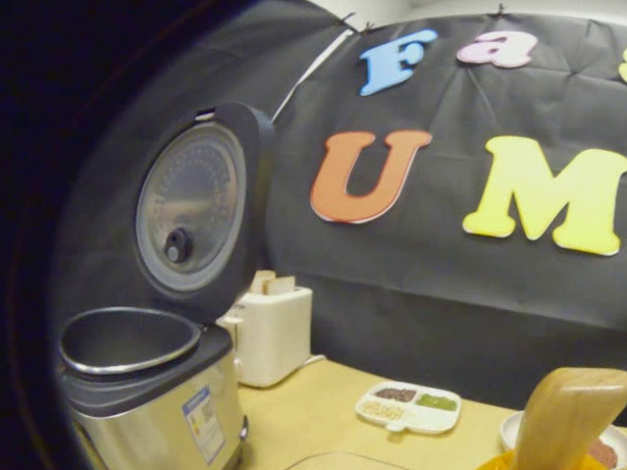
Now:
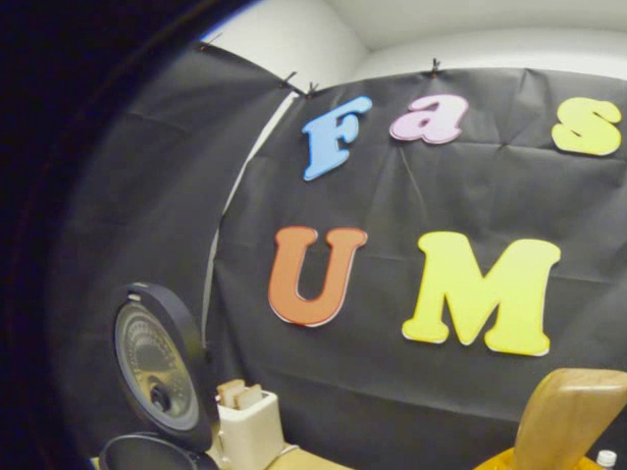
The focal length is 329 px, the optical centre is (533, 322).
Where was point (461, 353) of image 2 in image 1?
[526, 248]
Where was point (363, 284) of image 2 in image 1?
[422, 181]
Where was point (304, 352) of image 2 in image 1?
[346, 250]
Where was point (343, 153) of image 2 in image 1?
[405, 72]
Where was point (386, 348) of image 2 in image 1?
[443, 243]
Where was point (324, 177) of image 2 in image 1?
[384, 92]
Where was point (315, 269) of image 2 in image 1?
[369, 168]
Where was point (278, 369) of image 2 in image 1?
[312, 270]
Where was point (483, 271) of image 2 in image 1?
[554, 172]
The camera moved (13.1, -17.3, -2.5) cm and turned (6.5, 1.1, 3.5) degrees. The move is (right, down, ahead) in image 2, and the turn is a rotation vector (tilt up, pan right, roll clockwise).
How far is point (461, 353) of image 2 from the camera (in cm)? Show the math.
Same point in image 1: (526, 248)
Lens distortion: too large to triangulate
Depth by eye ≈ 73.4 cm
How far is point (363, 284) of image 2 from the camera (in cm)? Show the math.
Same point in image 1: (422, 181)
Lens distortion: too large to triangulate
Depth by eye ≈ 72.8 cm
